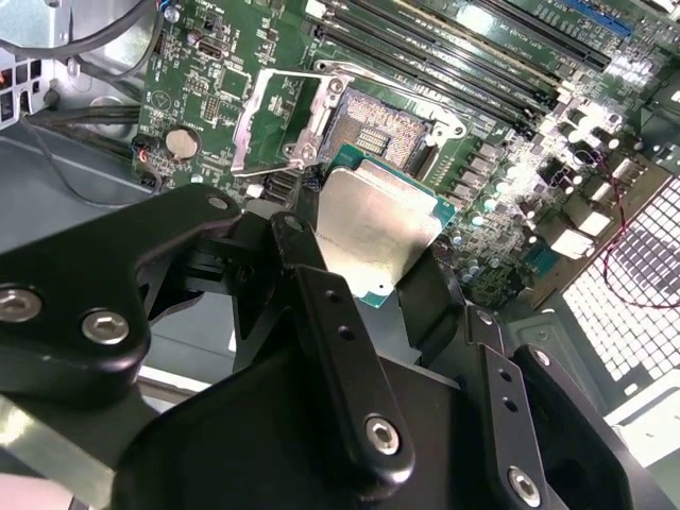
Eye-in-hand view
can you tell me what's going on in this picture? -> a black robotic gripper is holding a computer processor near an open socket on a green motherboard inside a metal case.
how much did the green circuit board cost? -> can't tell from the photo
Compared to point (x=304, y=353), how much farther from the lens is point (x=394, y=160)? -> It's 0.20 m farther away.
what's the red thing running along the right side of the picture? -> it's a thin red wire hanging in front of the metal mesh.
Please estimate how far the point near (x=268, y=120) lies from point (x=402, y=206). -> approx 0.16 m
